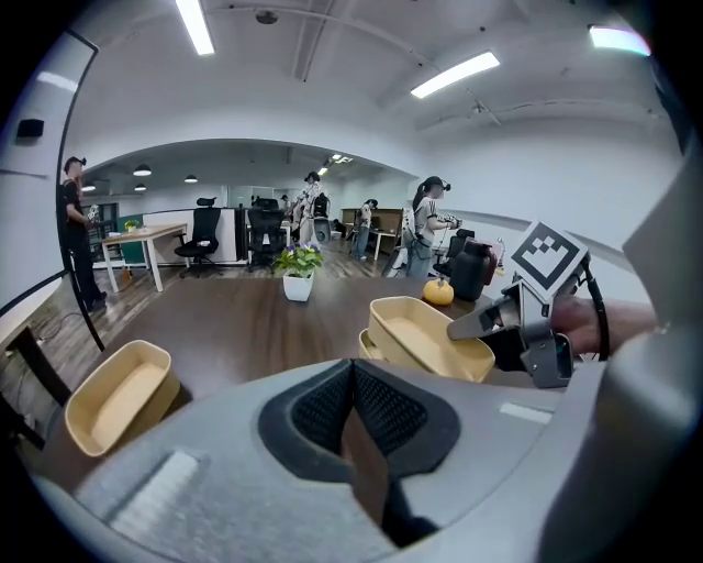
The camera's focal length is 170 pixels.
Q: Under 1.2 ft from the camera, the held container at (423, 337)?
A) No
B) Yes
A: B
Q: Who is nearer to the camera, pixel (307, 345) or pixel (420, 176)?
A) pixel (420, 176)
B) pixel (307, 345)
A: B
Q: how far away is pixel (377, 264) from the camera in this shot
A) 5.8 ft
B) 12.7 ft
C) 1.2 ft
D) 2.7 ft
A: B
